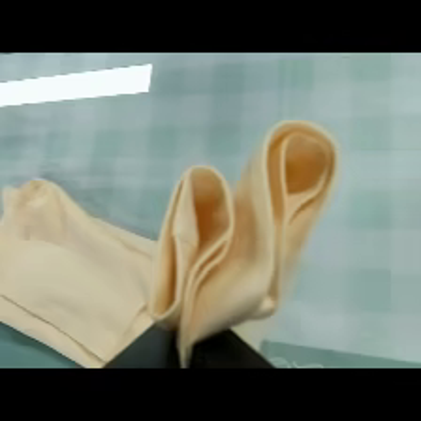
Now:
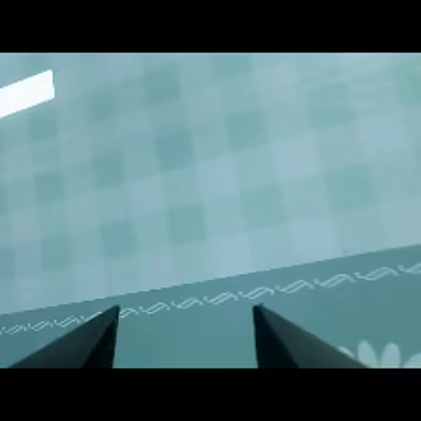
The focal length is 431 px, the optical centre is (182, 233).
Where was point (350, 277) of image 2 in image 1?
out of view
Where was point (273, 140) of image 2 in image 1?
out of view
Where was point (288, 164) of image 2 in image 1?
out of view
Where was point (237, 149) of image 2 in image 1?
out of view
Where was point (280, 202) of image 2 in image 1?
out of view
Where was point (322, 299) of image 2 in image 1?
out of view
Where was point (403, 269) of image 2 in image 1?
out of view
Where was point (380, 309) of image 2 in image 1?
out of view
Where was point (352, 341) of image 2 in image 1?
out of view
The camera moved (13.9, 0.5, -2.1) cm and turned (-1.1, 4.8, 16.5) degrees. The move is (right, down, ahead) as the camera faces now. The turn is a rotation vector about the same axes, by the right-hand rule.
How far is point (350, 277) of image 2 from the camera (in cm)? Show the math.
Same point in image 1: out of view, so can't triangulate
Depth by eye ≈ 38.7 cm
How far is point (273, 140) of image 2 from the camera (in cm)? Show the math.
Same point in image 1: out of view, so can't triangulate
Depth by eye ≈ 42.9 cm
